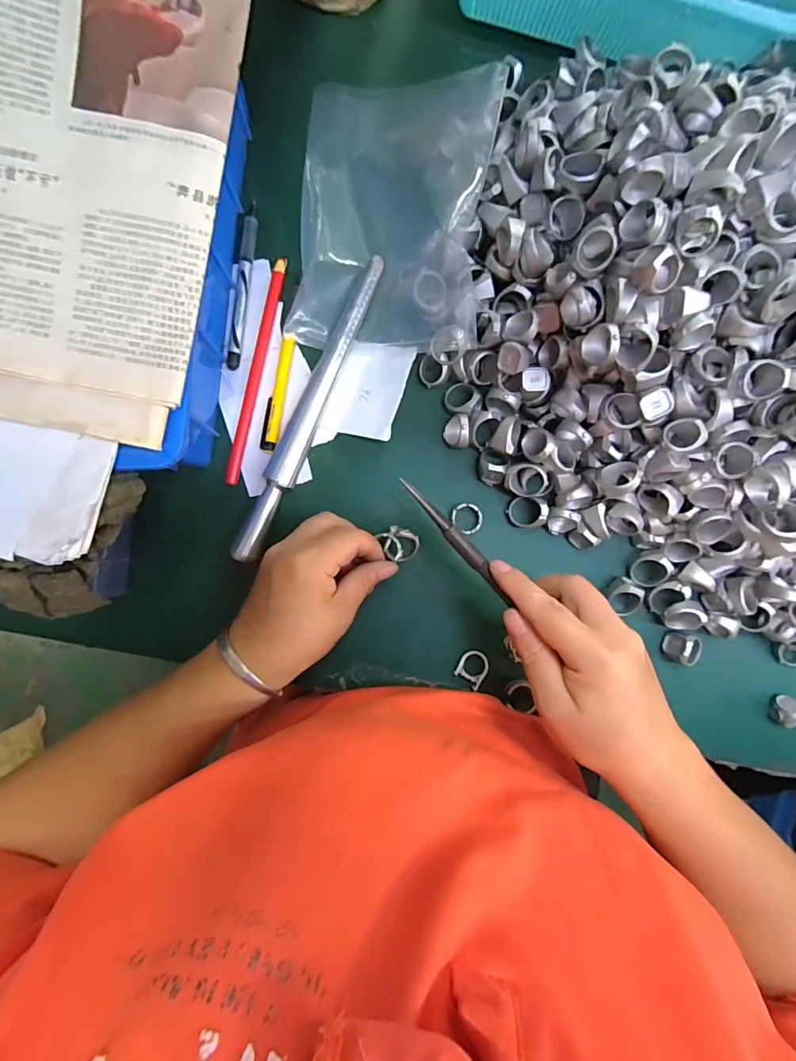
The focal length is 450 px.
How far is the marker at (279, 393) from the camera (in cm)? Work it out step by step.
Edge pixels: (288, 335), (267, 451)
Real size parallel to the image plane ~ 8.7 cm
Apparent size = sqrt((288 - 267)**2 + (451 - 335)**2) = 118 px
Depth = focal length * real size / apparent size = 450 * 8.7 / 118 = 33.2 cm
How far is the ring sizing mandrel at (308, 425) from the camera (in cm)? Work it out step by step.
Edge pixels: (377, 255), (243, 562)
Real size parallel to the image plane ~ 24.1 cm
Apparent size = sqrt((377 - 243)**2 + (562 - 255)**2) = 335 px
Depth = focal length * real size / apparent size = 450 * 24.1 / 335 = 32.4 cm
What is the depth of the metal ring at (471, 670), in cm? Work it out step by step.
Edge pixels: (483, 653), (464, 681)
Real size parallel to the image plane ~ 2.6 cm
Apparent size = sqrt((483 - 464)**2 + (681 - 653)**2) = 34 px
Depth = focal length * real size / apparent size = 450 * 2.6 / 34 = 34.4 cm
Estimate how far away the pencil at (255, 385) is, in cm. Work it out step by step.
Edge pixels: (282, 257), (229, 486)
Real size parallel to the image plane ~ 17.2 cm
Apparent size = sqrt((282 - 229)**2 + (486 - 257)**2) = 235 px
Depth = focal length * real size / apparent size = 450 * 17.2 / 235 = 32.9 cm
